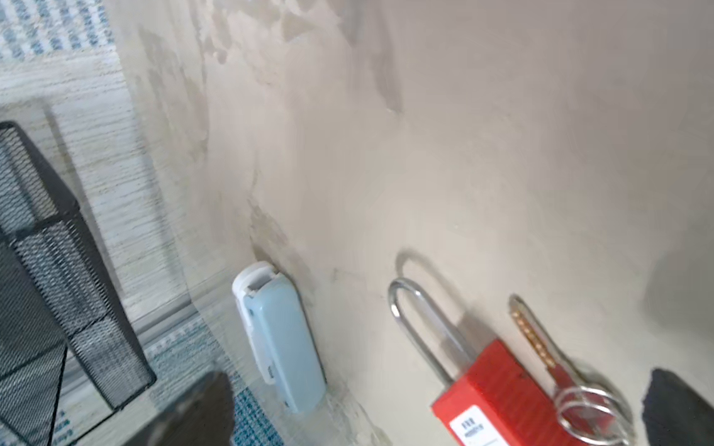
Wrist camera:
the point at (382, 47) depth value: 135 mm
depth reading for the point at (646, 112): 78 mm
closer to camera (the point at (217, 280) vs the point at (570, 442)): the point at (570, 442)
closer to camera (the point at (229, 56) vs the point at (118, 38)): the point at (229, 56)
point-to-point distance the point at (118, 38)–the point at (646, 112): 428 mm
